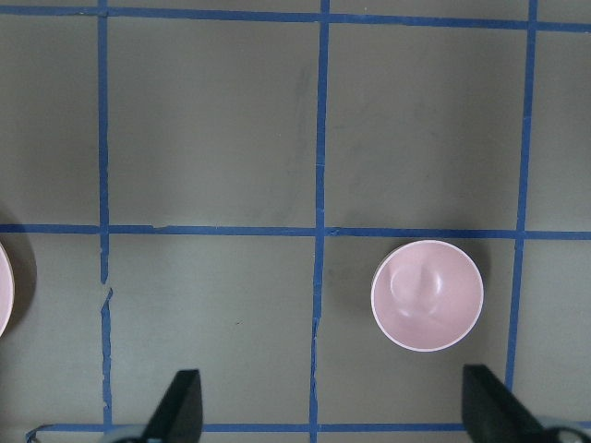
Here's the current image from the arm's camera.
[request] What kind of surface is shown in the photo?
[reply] A grey surface with a grid of blue lines
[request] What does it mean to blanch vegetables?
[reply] Boil them briefly, then cool them quickly in ice water
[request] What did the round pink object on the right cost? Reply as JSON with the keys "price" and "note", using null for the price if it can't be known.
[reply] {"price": null, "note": "The photo doesn't show what it cost, so I can't tell."}
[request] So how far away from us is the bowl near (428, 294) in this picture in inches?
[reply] Approximately 19.7 in.
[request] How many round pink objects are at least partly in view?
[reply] Two
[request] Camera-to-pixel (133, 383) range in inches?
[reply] Approximately 19.7 in.
